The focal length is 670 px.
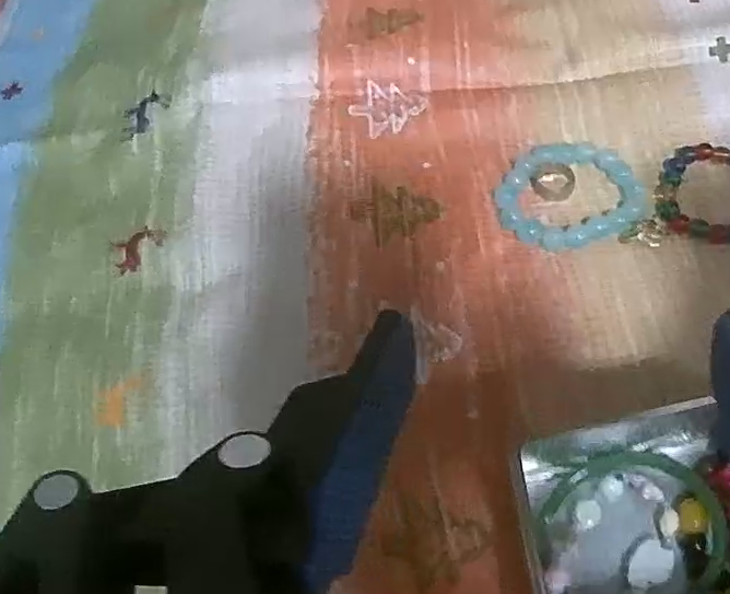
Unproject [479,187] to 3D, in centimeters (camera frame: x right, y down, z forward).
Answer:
(5.4, -5.2, 31.2)

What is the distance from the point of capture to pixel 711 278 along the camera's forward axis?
0.888ft

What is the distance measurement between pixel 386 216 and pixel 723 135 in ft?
0.580

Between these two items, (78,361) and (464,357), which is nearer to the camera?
(464,357)

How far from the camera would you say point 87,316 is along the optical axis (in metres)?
0.318

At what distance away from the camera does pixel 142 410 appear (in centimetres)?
29.1

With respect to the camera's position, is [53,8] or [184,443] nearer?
[184,443]

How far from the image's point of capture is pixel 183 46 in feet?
1.253

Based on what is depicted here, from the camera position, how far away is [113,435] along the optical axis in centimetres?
28.8

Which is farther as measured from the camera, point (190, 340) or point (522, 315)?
point (190, 340)

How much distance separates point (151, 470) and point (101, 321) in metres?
0.079

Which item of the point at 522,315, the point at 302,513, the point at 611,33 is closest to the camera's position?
the point at 302,513

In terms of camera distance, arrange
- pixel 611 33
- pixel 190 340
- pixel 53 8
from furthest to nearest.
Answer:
pixel 53 8 > pixel 611 33 > pixel 190 340

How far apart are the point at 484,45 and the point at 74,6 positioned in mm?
310

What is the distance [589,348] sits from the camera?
0.269 meters

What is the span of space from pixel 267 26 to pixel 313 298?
18.1 centimetres

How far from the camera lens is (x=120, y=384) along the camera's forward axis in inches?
11.75

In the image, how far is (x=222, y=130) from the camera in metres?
0.348

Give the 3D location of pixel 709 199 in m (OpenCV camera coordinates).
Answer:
(0.163, -0.044, 0.287)

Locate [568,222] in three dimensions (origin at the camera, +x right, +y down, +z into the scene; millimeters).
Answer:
(93, -34, 296)

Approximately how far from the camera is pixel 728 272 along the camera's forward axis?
270 millimetres

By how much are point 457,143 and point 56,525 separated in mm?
282

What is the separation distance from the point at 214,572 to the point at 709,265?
0.882 feet
